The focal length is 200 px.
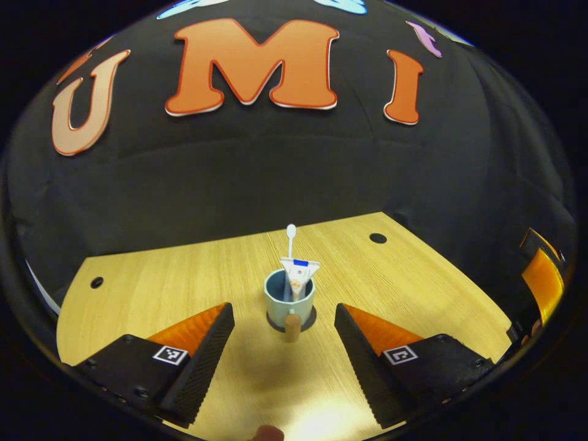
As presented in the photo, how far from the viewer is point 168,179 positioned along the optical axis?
401mm

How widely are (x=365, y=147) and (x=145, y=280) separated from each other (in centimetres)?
79.7

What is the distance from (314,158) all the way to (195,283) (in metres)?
0.498

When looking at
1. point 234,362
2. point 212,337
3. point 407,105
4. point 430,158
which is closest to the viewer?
point 212,337

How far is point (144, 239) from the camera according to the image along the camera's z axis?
1.495 feet

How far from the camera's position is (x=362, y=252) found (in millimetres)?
571

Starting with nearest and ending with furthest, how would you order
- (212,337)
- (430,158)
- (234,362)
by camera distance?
(212,337) → (234,362) → (430,158)

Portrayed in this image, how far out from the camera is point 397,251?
56.9 cm

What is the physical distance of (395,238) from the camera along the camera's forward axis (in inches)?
25.06

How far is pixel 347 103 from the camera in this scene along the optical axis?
16.54 inches

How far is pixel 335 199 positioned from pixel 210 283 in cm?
46.7

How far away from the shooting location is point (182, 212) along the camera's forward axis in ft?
1.520

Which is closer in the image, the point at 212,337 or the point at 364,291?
the point at 212,337

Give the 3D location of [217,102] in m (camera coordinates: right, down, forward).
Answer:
(-0.167, -0.304, 0.337)

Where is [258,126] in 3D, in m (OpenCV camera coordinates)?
(-0.081, -0.254, 0.407)

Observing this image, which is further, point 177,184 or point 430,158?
point 430,158

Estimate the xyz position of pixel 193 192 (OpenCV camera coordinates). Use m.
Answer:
(-0.255, -0.084, 0.445)

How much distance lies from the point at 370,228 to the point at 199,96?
0.720 meters

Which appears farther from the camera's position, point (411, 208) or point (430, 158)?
point (411, 208)

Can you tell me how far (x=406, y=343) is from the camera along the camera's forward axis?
72 millimetres

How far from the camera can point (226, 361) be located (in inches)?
10.22

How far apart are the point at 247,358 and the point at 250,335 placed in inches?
2.44

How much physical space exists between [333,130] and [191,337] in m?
0.548
